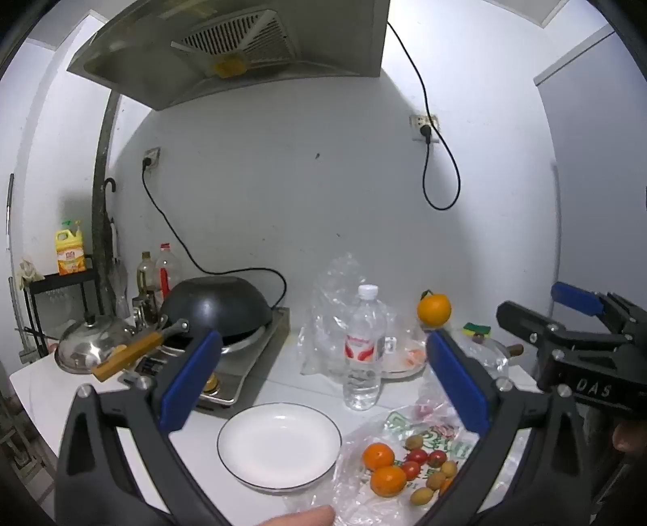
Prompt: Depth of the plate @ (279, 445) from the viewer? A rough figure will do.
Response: roughly 29 cm

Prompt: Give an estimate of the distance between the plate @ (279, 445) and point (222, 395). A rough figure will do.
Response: roughly 12 cm

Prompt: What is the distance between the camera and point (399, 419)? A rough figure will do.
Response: roughly 33 cm

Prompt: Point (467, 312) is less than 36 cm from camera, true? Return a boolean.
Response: false

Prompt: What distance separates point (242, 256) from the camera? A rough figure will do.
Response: roughly 76 cm

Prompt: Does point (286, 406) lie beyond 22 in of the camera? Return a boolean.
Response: false

